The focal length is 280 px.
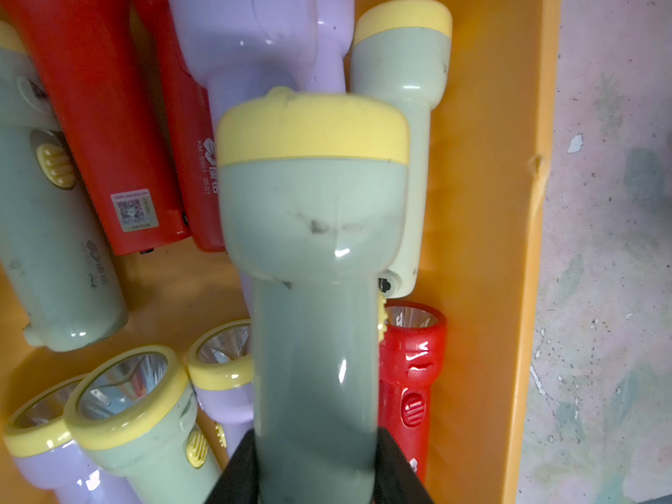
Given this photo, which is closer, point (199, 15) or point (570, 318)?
point (199, 15)

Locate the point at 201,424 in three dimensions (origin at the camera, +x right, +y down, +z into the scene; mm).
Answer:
(-79, 95, 157)

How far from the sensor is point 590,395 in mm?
243

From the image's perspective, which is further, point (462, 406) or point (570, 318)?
point (570, 318)

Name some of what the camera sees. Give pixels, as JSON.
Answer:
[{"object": "pale green flashlight", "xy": [310, 262]}]

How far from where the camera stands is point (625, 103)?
0.208m

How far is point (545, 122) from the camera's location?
4.31 inches

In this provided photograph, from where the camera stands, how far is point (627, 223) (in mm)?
224

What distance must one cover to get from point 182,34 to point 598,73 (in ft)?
0.799

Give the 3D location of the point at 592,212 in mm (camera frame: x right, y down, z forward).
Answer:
(179, -25, 215)

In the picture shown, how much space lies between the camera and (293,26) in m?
0.091

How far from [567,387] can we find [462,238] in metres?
0.191

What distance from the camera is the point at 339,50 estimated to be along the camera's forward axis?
0.114 metres

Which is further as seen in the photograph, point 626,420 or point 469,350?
point 626,420

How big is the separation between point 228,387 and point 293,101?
109mm

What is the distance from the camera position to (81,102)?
4.15 inches

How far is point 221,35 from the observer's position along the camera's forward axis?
0.282ft

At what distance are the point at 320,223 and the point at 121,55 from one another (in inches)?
4.53
